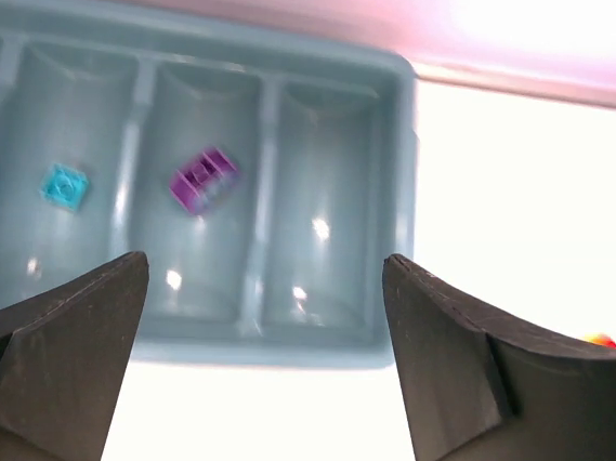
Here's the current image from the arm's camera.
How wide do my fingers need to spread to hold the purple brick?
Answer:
2.5 inches
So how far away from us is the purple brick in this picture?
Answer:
15.9 inches
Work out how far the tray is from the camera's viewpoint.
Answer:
17.0 inches
